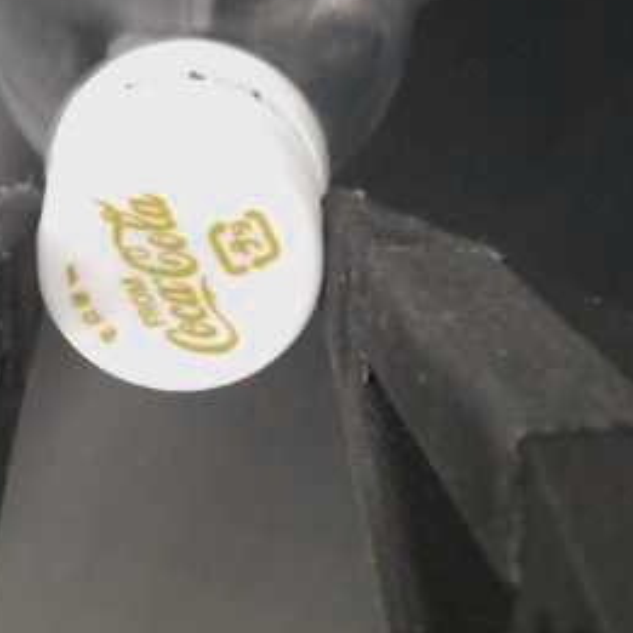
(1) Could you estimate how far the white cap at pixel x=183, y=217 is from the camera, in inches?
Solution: about 5.9 inches
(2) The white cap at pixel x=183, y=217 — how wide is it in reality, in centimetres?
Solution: about 2.7 centimetres
